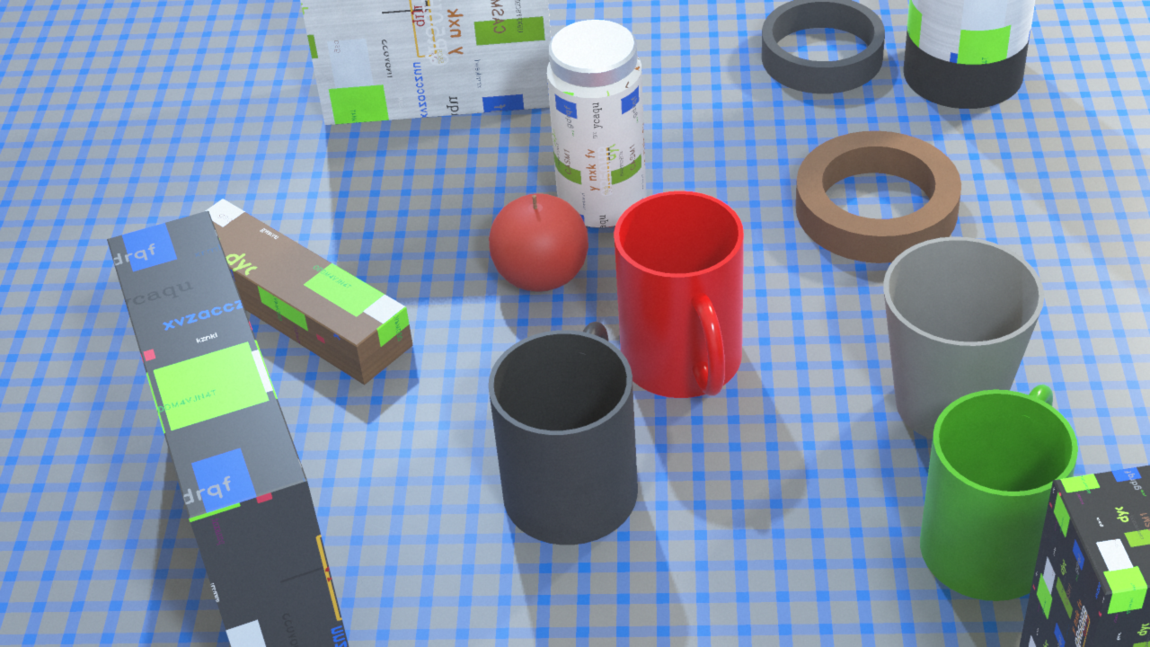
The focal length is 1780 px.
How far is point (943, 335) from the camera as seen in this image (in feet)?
3.587

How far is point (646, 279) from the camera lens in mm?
1042

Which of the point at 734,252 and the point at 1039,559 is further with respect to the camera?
the point at 734,252

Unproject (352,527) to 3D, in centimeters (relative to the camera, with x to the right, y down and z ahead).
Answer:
(-13.1, 12.0, 104.6)

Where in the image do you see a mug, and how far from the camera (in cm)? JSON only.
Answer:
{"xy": [981, 520], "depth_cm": 93.9}

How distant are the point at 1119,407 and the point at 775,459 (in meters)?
0.213

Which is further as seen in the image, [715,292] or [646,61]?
[646,61]

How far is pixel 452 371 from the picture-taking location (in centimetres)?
113.3

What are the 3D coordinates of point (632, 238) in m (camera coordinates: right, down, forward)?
(0.036, -0.052, 1.093)

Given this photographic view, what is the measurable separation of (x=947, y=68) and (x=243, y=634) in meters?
0.660

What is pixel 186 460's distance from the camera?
87.2 cm

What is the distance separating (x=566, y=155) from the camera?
1181 mm

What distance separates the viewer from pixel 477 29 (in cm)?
126.8

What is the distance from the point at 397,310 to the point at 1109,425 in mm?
442

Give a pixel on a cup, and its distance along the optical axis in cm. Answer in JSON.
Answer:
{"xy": [958, 309], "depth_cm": 108.1}

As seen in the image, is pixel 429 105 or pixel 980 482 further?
pixel 429 105

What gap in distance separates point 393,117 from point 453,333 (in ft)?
0.768

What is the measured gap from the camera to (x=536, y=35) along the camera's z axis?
1.275 meters

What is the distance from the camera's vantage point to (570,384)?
1.045m
